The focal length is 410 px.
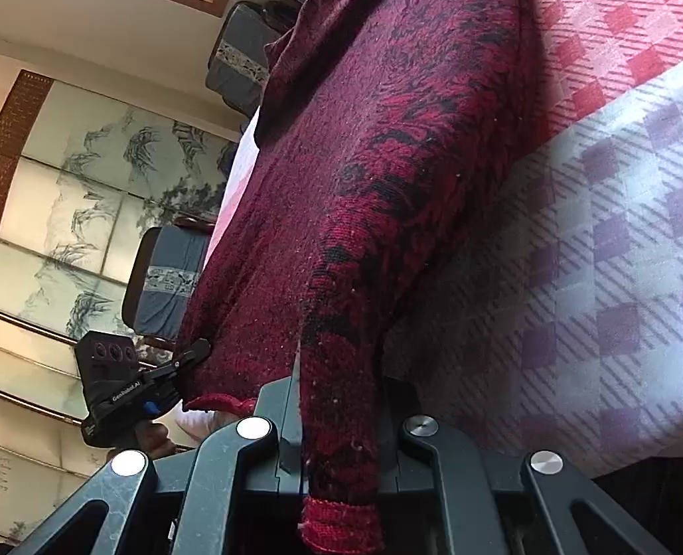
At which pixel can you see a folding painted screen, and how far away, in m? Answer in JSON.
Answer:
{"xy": [27, 243], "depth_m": 1.771}

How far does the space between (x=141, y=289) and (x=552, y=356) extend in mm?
1851

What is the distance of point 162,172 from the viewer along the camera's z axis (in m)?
2.102

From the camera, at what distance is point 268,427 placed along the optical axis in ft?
0.283

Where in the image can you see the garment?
(392,137)

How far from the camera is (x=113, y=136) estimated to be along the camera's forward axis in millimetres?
1960

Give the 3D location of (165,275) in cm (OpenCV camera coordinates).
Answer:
(-79.2, 0.3, 172.9)

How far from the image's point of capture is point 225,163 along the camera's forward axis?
2265mm

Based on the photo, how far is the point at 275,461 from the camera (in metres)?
0.082

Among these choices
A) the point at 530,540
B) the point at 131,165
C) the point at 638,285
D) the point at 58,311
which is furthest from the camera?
the point at 131,165

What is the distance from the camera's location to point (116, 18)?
5.263 feet

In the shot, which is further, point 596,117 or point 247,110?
point 247,110

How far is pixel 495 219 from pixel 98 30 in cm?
245.9

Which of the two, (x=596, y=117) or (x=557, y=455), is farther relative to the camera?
(x=596, y=117)

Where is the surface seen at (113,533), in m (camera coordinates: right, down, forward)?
(-0.039, 0.045, 0.052)

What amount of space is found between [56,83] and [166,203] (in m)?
1.047

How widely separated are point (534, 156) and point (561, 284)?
4.8 cm

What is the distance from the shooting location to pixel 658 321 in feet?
0.252

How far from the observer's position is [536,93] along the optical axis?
128 mm
